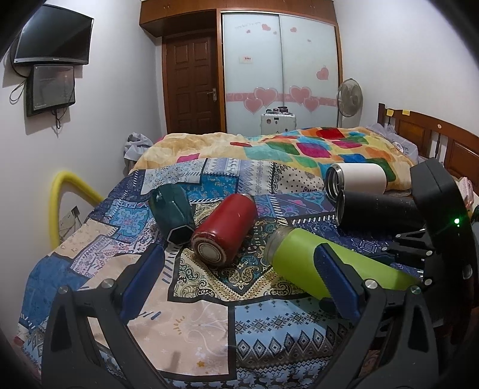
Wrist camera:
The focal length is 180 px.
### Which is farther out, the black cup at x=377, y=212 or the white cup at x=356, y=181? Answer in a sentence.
Comparing the white cup at x=356, y=181 and the black cup at x=377, y=212, the more distant object is the white cup.

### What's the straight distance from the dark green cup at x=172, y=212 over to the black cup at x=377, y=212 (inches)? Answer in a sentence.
In the real scene, the dark green cup at x=172, y=212 and the black cup at x=377, y=212 are separated by 12.6in, point to point.

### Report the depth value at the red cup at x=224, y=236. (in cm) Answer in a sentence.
Measured from the camera, the red cup at x=224, y=236 is 20.9cm away.

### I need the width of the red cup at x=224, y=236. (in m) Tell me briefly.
The red cup at x=224, y=236 measures 0.056m across.

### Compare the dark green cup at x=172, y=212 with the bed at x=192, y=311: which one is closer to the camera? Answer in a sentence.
Out of the dark green cup at x=172, y=212 and the bed at x=192, y=311, closest to the camera is the bed.

